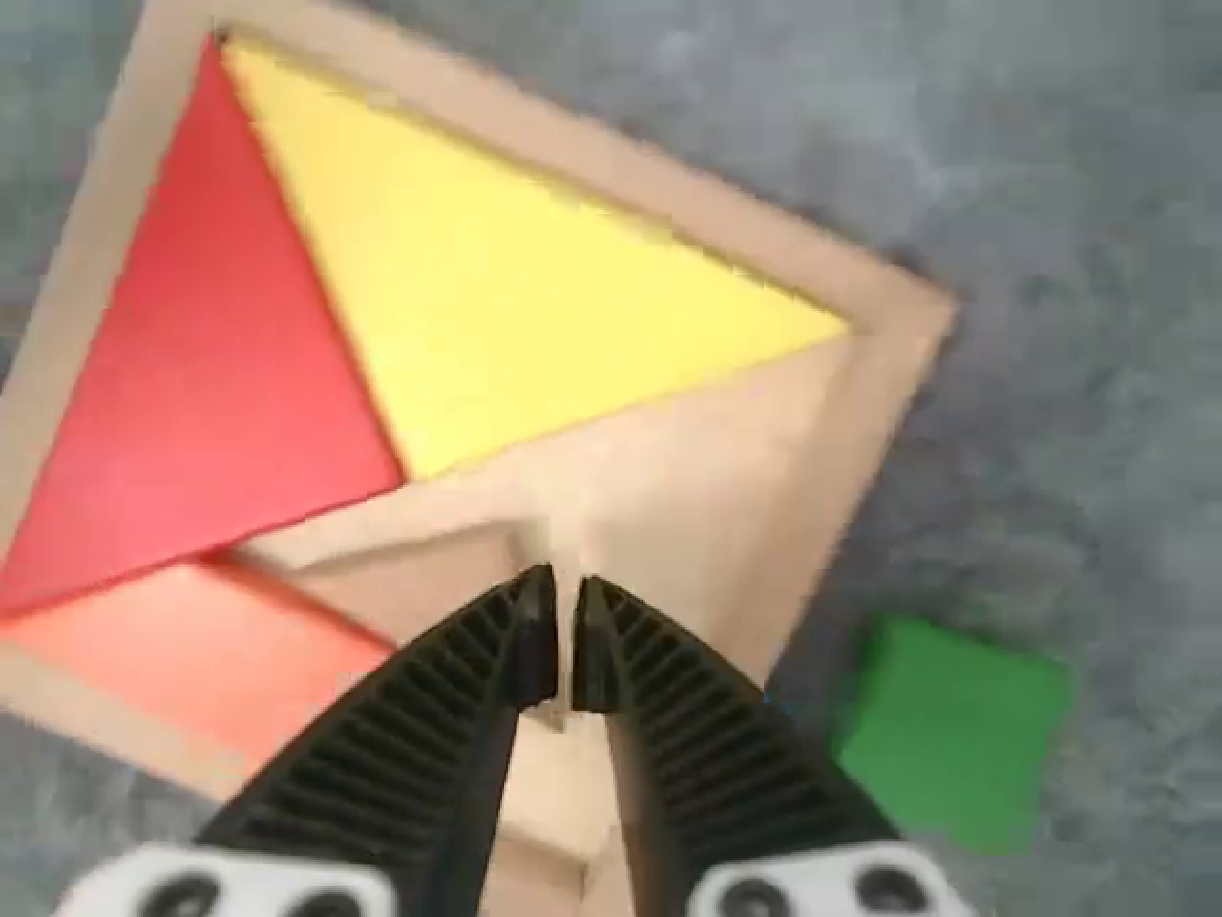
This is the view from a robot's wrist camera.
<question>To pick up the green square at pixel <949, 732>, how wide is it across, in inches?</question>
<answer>My estimate is 1.3 in.</answer>
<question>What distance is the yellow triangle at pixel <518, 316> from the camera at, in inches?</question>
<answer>The depth is 5.2 in.</answer>
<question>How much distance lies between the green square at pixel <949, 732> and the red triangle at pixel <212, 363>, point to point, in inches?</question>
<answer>My estimate is 5.1 in.</answer>
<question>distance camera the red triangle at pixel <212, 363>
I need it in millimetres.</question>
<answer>It's roughly 131 mm from the lens.</answer>
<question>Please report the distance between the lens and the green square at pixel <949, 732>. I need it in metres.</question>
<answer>The camera is 0.143 m from the green square at pixel <949, 732>.</answer>
